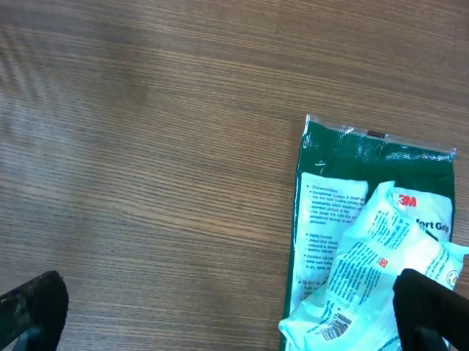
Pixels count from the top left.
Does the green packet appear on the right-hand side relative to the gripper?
Yes.

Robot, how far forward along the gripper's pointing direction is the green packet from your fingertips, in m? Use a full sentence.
To be level with the green packet, the gripper must still advance 0.159 m.

